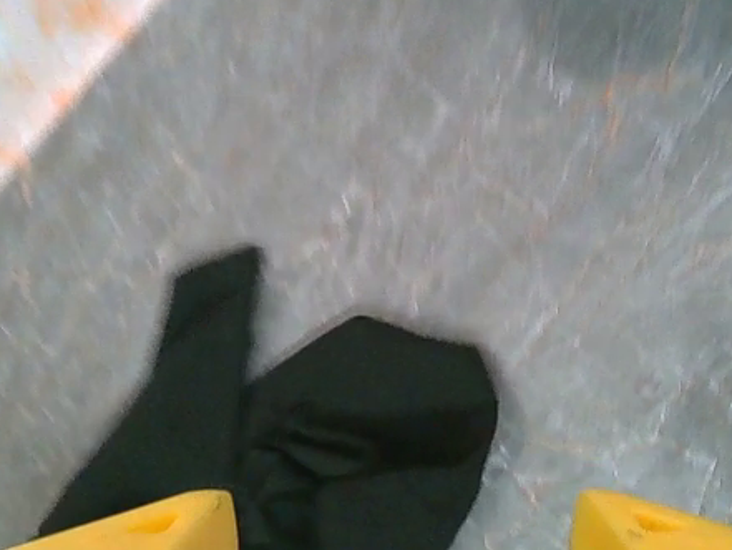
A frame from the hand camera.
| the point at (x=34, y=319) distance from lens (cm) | 47.8 |
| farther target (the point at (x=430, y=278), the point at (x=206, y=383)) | point at (x=206, y=383) |
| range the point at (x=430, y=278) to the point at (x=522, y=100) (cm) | 9.8 |
